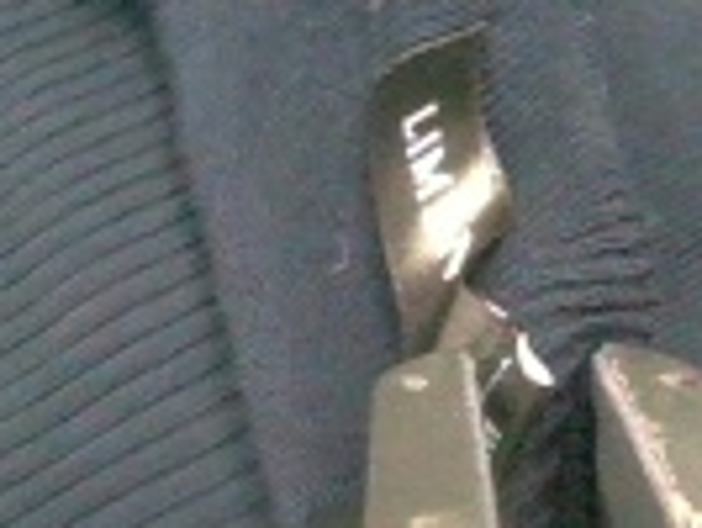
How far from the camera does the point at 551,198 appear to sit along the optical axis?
0.389 ft

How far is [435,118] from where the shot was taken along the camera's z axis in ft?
0.407

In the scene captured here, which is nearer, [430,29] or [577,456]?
[577,456]

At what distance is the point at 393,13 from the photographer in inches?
5.58

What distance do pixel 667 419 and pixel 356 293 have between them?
4.5cm

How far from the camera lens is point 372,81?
139 mm

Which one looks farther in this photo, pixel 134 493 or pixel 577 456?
pixel 134 493

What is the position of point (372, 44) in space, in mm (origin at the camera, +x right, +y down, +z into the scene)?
(3, -26, 142)

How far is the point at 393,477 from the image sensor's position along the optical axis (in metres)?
0.084

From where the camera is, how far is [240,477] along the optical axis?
12.5 cm

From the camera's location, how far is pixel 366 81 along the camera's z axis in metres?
0.140

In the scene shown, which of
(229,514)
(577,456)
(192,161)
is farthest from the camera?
(192,161)

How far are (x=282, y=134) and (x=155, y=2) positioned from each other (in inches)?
1.42

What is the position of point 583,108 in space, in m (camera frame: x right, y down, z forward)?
(0.025, -0.017, 0.124)

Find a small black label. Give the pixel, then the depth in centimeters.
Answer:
(446, 187), 11.9 centimeters

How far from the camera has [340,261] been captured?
0.420 feet

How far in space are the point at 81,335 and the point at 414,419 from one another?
0.064 meters

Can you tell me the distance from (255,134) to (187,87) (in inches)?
0.74
